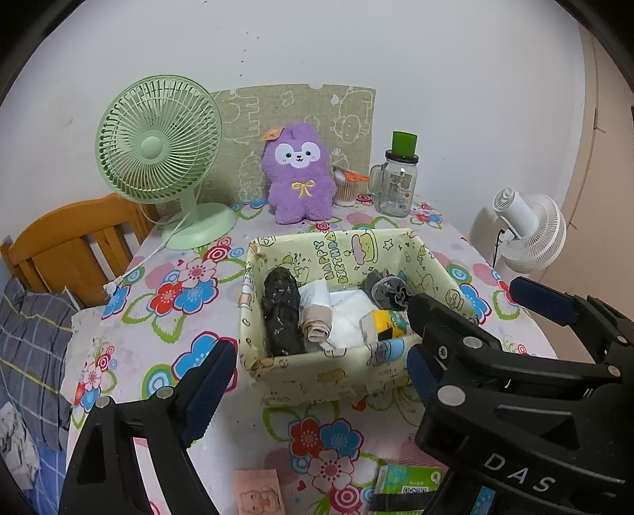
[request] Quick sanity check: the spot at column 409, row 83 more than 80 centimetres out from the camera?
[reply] Nope
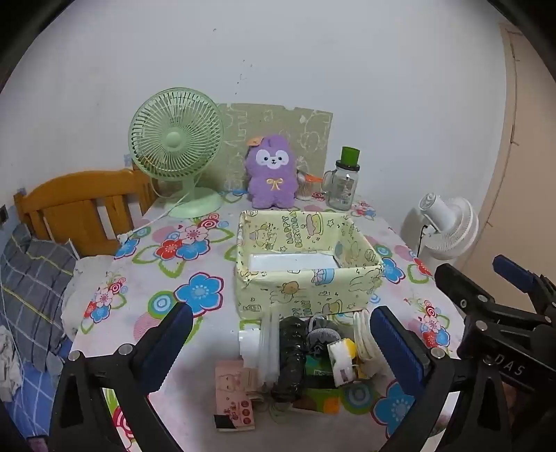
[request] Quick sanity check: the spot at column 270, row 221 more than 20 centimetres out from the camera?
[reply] Yep
